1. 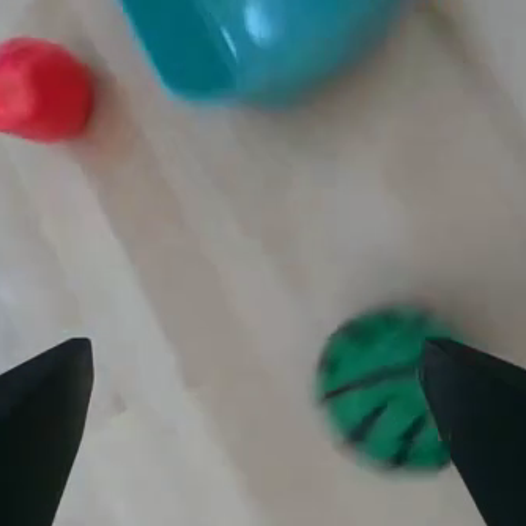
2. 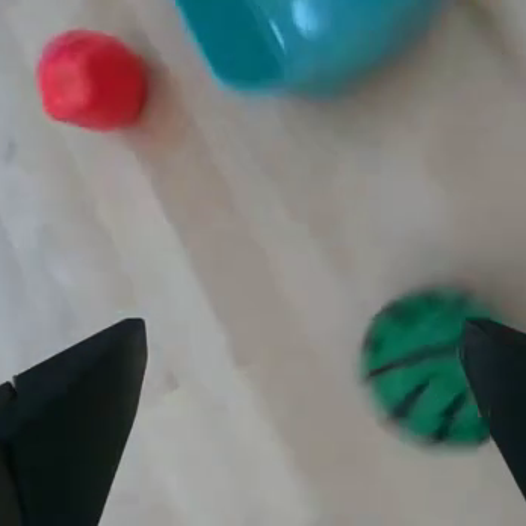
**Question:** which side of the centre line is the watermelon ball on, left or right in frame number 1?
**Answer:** Right.

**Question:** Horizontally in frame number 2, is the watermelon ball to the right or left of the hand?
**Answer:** Right.

